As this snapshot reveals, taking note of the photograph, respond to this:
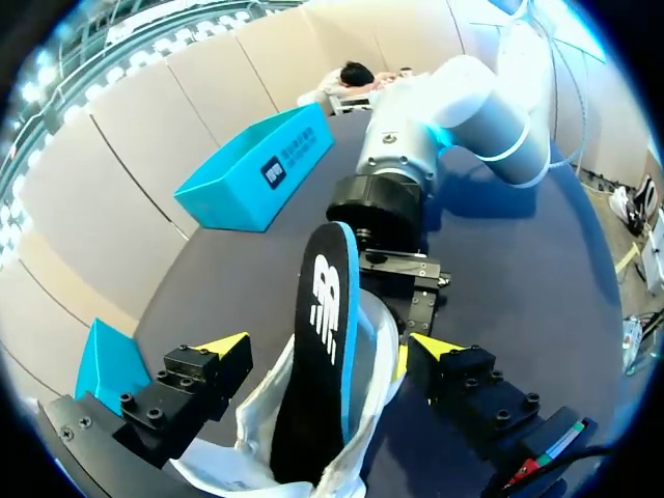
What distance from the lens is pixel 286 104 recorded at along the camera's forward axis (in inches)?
76.32

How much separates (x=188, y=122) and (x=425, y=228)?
1.955 m

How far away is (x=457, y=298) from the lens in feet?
0.695

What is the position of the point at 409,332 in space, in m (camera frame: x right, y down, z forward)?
(0.065, 0.065, 0.166)

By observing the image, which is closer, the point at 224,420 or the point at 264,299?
the point at 224,420

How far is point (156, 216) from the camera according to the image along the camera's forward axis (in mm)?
1236

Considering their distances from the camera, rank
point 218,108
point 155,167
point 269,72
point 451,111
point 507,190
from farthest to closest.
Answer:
point 269,72, point 218,108, point 155,167, point 507,190, point 451,111

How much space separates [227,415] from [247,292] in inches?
7.87

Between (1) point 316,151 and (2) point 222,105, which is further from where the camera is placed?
(2) point 222,105

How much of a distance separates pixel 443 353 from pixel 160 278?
1869mm

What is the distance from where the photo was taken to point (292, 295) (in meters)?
0.301

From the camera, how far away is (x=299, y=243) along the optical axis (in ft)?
1.191

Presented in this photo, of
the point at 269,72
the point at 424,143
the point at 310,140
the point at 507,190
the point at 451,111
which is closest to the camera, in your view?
the point at 451,111

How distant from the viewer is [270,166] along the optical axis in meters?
0.405

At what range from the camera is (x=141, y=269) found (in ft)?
3.896

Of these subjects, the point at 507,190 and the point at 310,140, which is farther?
the point at 310,140

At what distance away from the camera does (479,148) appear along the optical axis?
7.10 inches

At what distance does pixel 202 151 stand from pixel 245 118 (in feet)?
1.874

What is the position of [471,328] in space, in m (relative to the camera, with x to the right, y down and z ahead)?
(0.147, 0.077, 0.185)

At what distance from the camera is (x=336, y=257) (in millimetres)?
110

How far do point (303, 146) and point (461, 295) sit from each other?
45.6 centimetres

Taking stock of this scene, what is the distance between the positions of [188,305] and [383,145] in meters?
0.448

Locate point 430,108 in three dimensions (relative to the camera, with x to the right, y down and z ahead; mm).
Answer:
(109, -160, 184)
